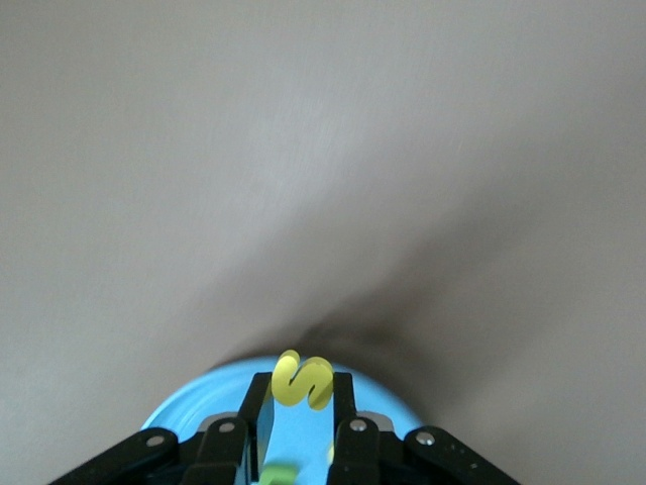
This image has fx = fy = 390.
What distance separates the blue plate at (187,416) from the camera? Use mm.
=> As far as I can tell, the blue plate at (187,416) is 238 mm from the camera.
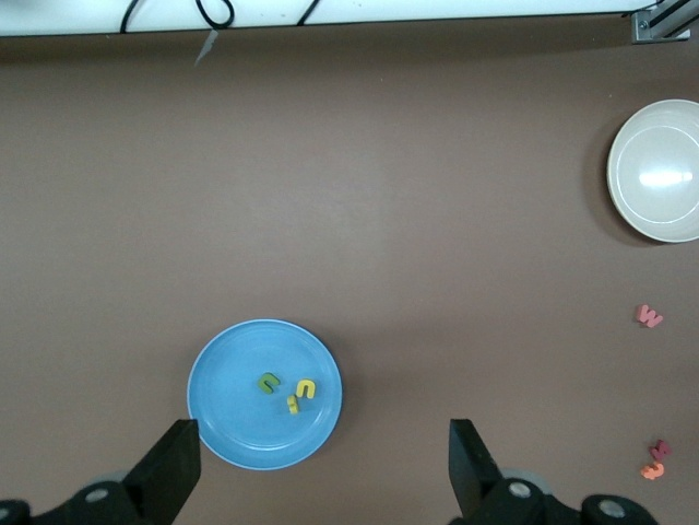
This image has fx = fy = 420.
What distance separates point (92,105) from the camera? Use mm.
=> As far as I can tell, point (92,105) is 547 mm from the camera.
